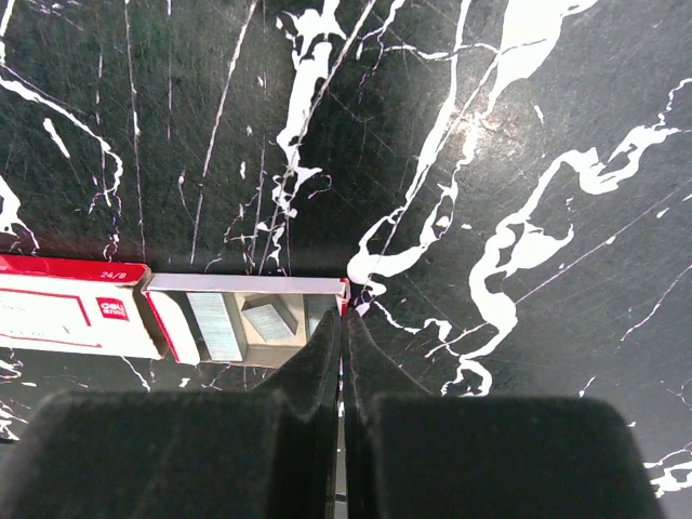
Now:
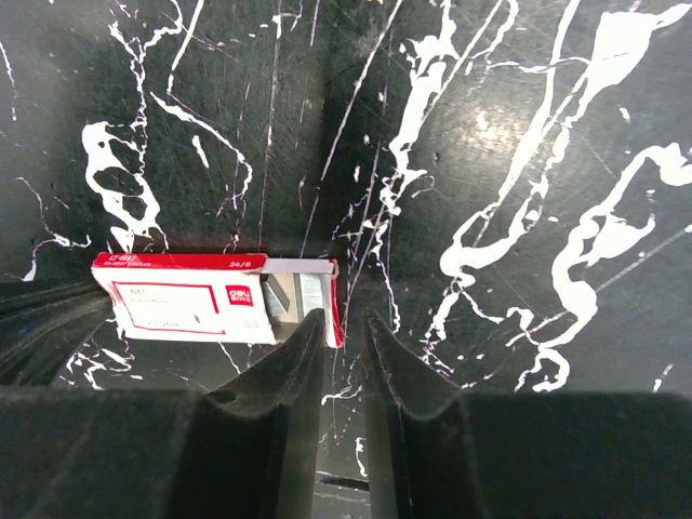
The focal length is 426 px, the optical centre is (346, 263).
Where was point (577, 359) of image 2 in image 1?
[500, 371]
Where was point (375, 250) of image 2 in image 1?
[274, 255]
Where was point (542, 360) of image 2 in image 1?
[463, 371]
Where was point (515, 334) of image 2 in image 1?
[433, 345]
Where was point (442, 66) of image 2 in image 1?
[328, 47]
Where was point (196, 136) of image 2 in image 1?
[47, 119]
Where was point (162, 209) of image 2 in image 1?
[23, 203]
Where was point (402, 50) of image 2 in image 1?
[279, 25]
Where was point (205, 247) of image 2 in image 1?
[82, 247]
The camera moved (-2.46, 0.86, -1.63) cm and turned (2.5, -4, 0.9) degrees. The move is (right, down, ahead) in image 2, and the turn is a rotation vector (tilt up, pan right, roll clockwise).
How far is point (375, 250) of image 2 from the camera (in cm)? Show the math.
Match in image 1: (274, 255)
Lens distortion: small
Without the rotation = (274, 255) rotated by (-2.5, 4, -0.9) degrees = (304, 274)
Shift in x = 304 - 375 = -71 px
Pixels from centre = 304 - 346 = -42 px
Depth = (focal length * move right - pixels from centre * move ahead) / shift = (426 * (-2.46) - (-42) * (-1.63)) / (-71) = (-1047.96 - 68.46) / (-71) = -1116.42 / (-71) = 15.7 cm
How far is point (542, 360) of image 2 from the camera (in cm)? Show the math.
Match in image 1: (463, 371)
Lens distortion: small
Without the rotation = (463, 371) rotated by (-2.5, 4, -0.9) degrees = (499, 392)
Shift in x = 499 - 542 = -43 px
Pixels from centre = 499 - 346 = 153 px
Depth = (focal length * move right - pixels from centre * move ahead) / shift = (426 * (-2.46) - 153 * (-1.63)) / (-43) = (-1047.96 - (-249.39)) / (-43) = -798.57 / (-43) = 18.6 cm
